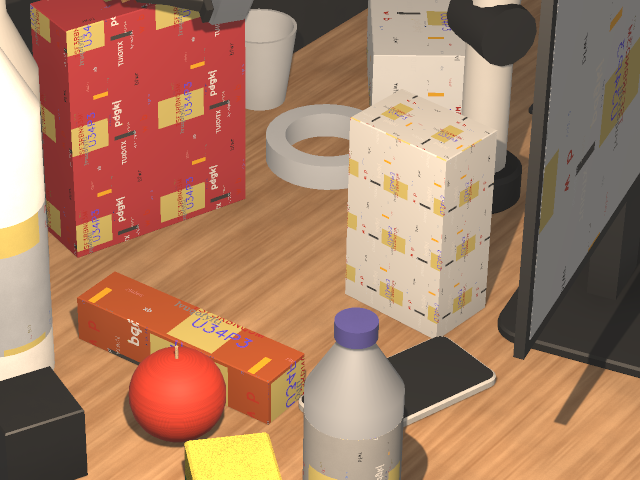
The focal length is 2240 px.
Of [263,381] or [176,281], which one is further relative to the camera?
[176,281]

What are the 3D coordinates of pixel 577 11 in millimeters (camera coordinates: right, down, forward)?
(168, -149, 1466)

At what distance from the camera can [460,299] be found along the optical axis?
1801mm

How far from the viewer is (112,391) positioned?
173.4 cm

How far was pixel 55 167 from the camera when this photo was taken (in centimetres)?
186.8

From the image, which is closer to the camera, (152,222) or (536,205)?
(536,205)

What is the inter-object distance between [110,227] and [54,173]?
6.7 centimetres

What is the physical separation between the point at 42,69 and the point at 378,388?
48.3 cm

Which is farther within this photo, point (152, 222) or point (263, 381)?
point (152, 222)

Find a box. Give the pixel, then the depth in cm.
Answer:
[172,321], 174.3 cm

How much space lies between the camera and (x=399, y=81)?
2037mm

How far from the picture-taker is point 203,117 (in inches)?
74.70

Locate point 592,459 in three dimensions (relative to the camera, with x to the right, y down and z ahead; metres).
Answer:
(0.203, 0.164, 1.674)

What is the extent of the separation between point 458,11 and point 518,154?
0.678ft

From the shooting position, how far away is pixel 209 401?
5.418 ft

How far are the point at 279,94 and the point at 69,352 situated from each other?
1.398ft

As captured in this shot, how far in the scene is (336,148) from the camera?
204.7 centimetres

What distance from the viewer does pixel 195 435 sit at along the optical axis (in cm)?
166.2
